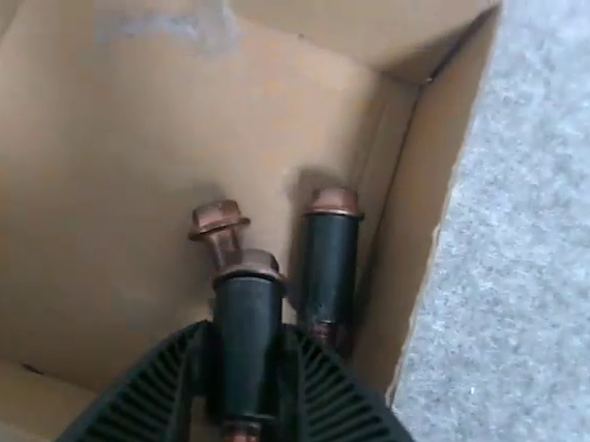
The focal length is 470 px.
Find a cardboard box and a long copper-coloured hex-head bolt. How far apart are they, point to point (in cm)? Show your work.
Cardboard box: at (76, 149), depth ≈ 16.1 cm
Long copper-coloured hex-head bolt: at (218, 222), depth ≈ 14.9 cm
Offset in the image plane ≈ 5.7 cm
Depth offset = 16.1 - 14.9 = 1.2 cm
Total distance = sqrt(offset in the image plane^2 + depth offset^2) = sqrt(5.7^2 + 1.2^2) = 5.8 cm
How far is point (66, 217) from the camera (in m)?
0.158
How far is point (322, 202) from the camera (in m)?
0.156
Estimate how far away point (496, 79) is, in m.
0.182
